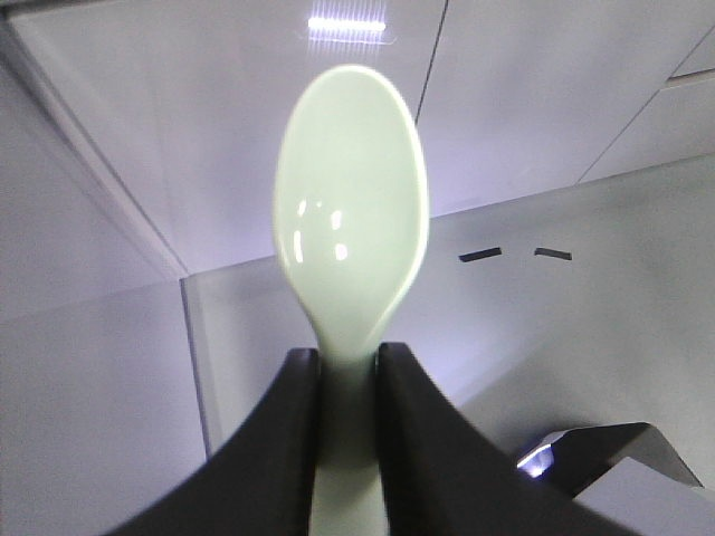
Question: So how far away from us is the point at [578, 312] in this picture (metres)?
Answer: about 1.23 m

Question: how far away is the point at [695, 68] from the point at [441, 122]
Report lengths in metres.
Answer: about 0.44 m

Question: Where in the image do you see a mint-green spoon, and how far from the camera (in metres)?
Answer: [352, 223], 0.13 m

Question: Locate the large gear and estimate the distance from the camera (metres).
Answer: no large gear in this image

